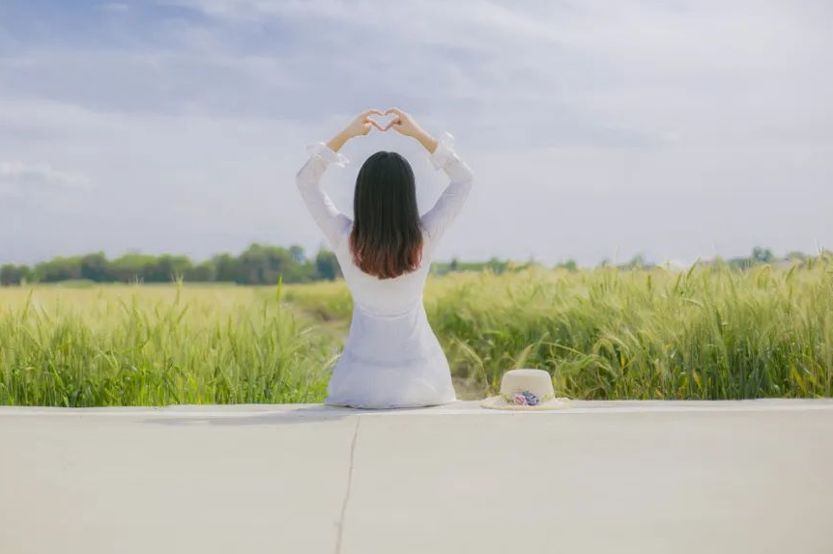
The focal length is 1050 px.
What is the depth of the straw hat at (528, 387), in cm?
335.2
